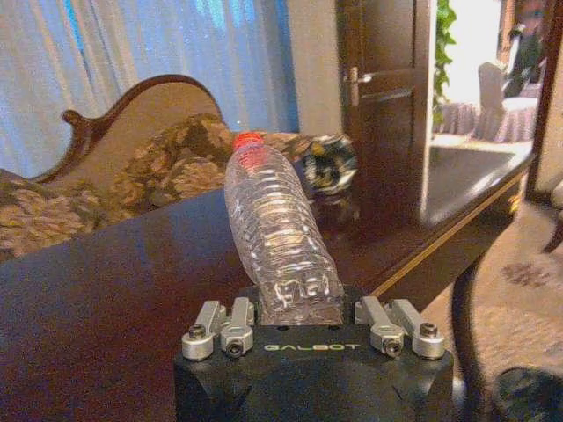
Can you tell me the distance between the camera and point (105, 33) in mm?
2220

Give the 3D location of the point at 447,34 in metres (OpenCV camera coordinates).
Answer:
(1.586, -1.743, 3.313)

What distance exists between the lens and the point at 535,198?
236.5 cm

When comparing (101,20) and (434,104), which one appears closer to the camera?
(101,20)

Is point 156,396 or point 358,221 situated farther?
point 358,221

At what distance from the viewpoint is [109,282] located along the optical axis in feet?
1.443

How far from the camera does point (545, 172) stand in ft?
7.444

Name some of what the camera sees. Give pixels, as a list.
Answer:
- bottle (274, 224)

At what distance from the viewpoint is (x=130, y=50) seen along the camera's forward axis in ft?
7.674

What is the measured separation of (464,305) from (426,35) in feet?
7.751

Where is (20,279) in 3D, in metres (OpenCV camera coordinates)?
(-0.361, 0.088, 0.473)

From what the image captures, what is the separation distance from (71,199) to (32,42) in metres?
1.231

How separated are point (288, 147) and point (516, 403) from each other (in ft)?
4.100

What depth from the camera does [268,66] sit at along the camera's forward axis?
308.4 cm

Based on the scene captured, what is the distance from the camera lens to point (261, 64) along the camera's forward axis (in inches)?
119.52

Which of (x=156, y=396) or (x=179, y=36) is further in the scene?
(x=179, y=36)

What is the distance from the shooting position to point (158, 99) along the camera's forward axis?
1848 millimetres

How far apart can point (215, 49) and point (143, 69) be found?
0.627 metres
